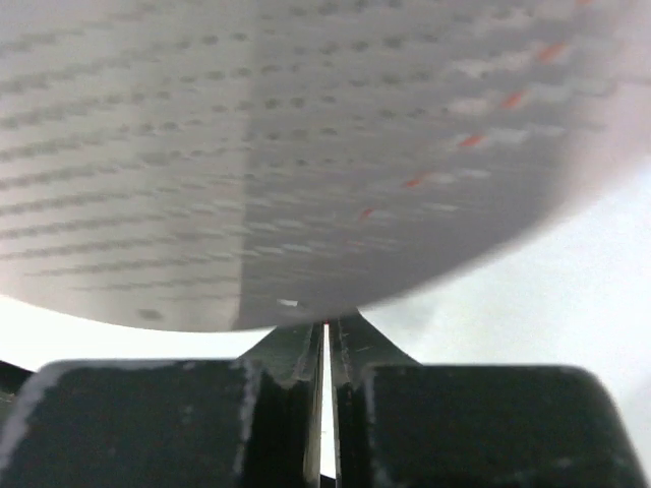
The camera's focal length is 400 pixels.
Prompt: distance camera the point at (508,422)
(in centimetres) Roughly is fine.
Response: 3

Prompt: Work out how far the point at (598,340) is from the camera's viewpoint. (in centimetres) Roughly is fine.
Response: 14

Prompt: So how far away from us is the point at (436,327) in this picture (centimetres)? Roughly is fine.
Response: 15

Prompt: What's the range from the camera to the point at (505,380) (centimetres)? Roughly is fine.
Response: 3

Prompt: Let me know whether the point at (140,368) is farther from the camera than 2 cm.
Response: yes

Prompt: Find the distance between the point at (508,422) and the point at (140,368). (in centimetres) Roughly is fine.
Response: 3

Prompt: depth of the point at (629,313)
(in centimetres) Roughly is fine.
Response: 14

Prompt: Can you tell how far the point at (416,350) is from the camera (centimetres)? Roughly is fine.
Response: 16

